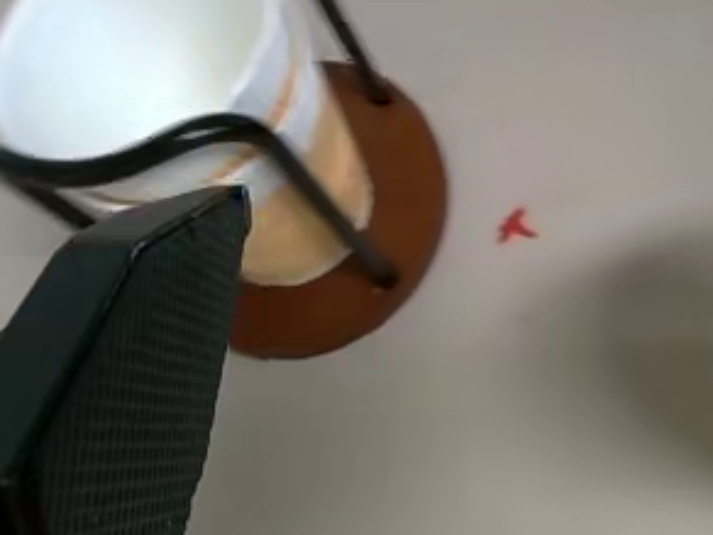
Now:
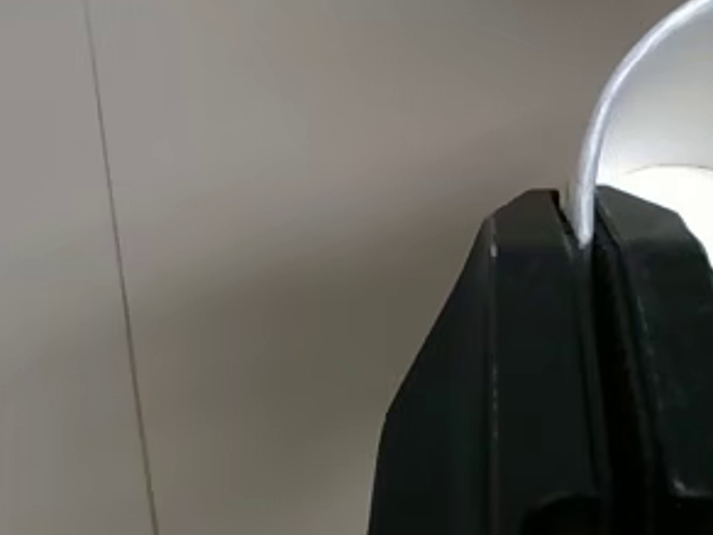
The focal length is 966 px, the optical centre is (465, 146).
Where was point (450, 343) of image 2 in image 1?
on the gripper
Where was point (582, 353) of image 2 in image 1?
on the gripper
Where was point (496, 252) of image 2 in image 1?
on the gripper
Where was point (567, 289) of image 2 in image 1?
on the gripper
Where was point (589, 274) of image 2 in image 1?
on the gripper
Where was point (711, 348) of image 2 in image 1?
on the gripper
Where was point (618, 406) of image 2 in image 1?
on the gripper
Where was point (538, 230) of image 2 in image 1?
on the gripper
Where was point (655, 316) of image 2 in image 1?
on the gripper
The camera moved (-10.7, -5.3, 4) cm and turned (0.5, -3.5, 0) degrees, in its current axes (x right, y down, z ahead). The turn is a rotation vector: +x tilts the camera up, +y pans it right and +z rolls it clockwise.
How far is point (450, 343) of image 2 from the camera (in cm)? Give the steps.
In image 1: it moves with the camera, so can't triangulate
Depth ≈ 6.9 cm
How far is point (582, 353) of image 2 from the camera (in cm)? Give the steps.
In image 1: it moves with the camera, so can't triangulate
Depth ≈ 6.7 cm
